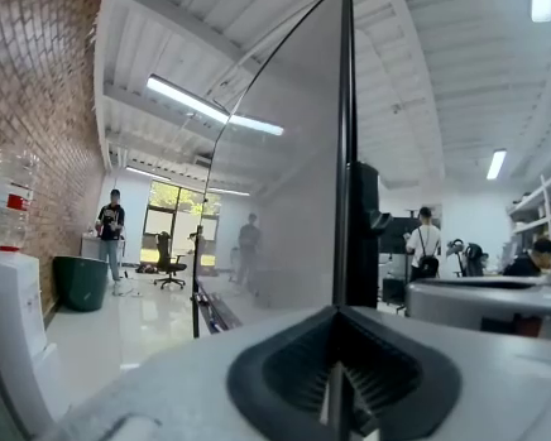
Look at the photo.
How far apart are the spot at pixel (477, 82) and the spot at pixel (418, 43) in real space, point to point?
a. 45 cm
b. 84 cm
b
what depth is the spot at pixel (178, 145) at
a. 342 cm
b. 231 cm
a
camera to the spot at pixel (262, 52) distance pls
a. 80 cm
b. 139 cm
b
Tell me: the spot at pixel (449, 82) or the spot at pixel (418, 43), which is nearer the camera?
a. the spot at pixel (449, 82)
b. the spot at pixel (418, 43)
b
